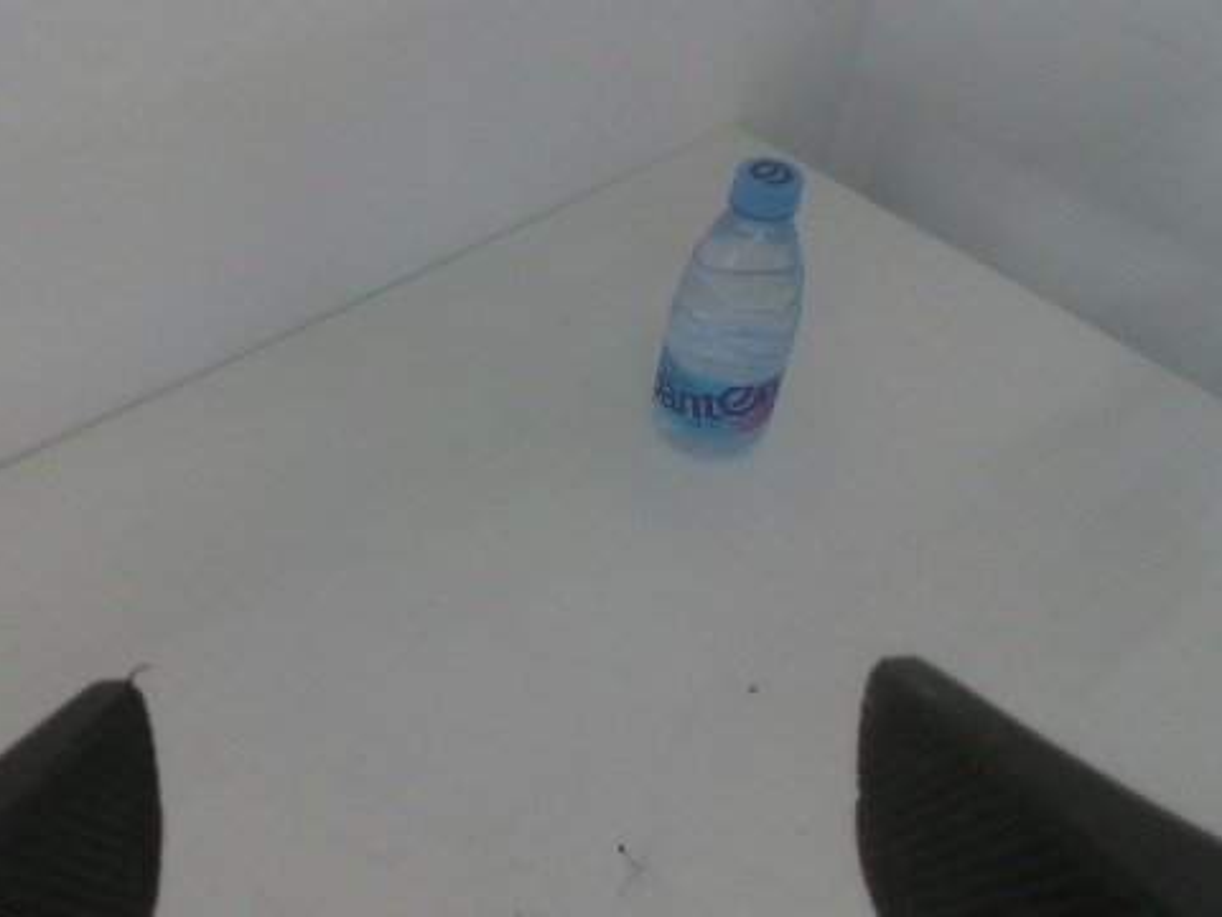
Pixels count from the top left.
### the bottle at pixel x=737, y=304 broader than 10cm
no

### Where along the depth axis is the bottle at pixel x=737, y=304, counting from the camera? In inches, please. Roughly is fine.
22in, roughly.

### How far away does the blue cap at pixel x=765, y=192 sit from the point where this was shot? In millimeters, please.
The blue cap at pixel x=765, y=192 sits about 524mm away.

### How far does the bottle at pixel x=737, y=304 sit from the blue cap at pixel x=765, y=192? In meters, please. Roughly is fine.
They're about 0.05m apart.

